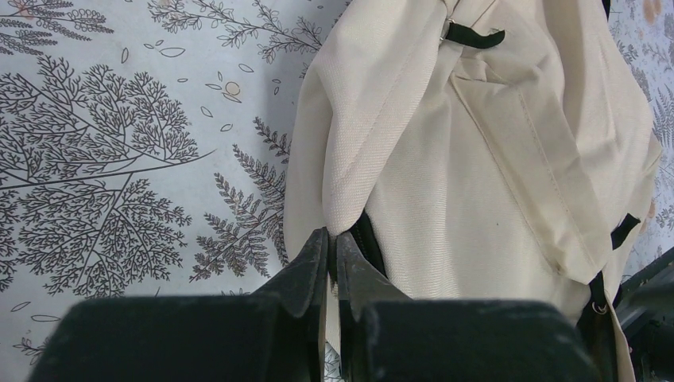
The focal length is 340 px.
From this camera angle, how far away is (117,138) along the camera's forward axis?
0.152 meters

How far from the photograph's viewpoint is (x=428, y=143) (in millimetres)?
204

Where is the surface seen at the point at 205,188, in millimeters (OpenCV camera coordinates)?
(-67, -3, 171)

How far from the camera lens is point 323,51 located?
0.546ft

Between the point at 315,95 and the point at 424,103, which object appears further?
the point at 424,103

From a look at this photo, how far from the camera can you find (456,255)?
0.235m

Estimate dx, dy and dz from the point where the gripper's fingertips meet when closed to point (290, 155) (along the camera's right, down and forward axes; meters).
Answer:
(-0.023, -0.039, 0.027)

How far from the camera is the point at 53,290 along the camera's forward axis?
0.139 meters

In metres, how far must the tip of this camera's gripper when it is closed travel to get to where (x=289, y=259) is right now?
0.050

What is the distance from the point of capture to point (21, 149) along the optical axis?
13.6cm

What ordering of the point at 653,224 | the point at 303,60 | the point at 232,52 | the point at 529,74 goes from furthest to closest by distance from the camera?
the point at 653,224
the point at 529,74
the point at 303,60
the point at 232,52

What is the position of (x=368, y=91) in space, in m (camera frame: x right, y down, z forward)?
(0.014, -0.050, 0.165)

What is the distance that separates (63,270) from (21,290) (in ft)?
0.047

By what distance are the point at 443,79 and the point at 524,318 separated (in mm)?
213

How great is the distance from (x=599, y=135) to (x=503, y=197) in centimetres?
10.0

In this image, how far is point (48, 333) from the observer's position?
5.42 inches

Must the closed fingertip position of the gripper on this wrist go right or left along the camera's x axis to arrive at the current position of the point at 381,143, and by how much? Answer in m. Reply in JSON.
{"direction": "right", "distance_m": 0.022}

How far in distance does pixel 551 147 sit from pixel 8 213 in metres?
0.306

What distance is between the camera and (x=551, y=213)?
0.262 meters

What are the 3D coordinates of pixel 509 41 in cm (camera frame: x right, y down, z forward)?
(12.4, -11.0, 24.5)

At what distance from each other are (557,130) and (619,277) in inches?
8.43

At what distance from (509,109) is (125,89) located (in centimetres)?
23.3

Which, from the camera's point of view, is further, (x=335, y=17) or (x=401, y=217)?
(x=335, y=17)

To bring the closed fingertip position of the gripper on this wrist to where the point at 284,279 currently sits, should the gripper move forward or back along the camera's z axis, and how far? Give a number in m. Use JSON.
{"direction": "back", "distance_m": 0.061}

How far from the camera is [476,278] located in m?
0.243

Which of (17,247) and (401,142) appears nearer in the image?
(17,247)

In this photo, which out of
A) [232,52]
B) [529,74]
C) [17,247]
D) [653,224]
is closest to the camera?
[17,247]
